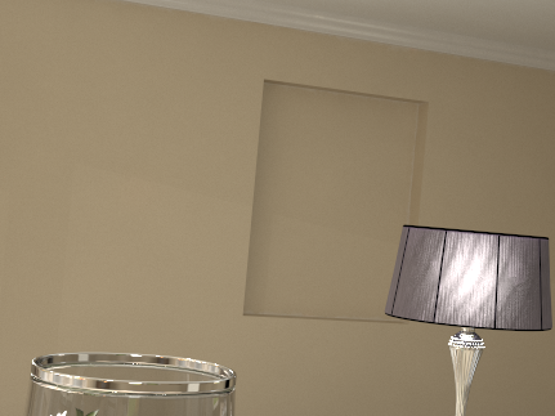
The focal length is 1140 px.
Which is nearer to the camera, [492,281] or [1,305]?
[492,281]

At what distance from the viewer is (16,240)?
239 inches

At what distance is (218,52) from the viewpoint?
6.38 m

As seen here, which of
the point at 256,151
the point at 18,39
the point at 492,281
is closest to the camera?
the point at 492,281

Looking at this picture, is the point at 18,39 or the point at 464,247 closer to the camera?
the point at 464,247

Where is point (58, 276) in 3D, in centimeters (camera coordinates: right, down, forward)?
(-114, 36, 615)

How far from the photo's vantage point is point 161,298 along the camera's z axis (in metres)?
6.32

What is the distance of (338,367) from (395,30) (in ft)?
6.58

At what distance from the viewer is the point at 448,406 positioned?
6864 millimetres

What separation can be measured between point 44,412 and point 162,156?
508 centimetres

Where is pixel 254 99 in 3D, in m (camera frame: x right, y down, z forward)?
(-0.13, -0.61, 6.45)

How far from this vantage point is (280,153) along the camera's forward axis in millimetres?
6657

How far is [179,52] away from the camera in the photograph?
6.32 meters

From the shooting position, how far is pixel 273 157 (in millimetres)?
6646

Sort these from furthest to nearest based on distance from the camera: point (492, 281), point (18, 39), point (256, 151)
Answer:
point (256, 151) → point (18, 39) → point (492, 281)

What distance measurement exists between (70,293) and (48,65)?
1199 millimetres

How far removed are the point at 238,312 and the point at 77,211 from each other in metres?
1.04

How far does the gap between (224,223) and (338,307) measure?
0.90 m

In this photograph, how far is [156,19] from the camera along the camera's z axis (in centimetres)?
628

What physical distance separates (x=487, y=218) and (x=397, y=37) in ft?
4.06

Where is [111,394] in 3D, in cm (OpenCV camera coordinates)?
(-17, 20, 123)

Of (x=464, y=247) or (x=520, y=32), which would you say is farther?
(x=520, y=32)

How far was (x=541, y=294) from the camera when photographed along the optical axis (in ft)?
9.93
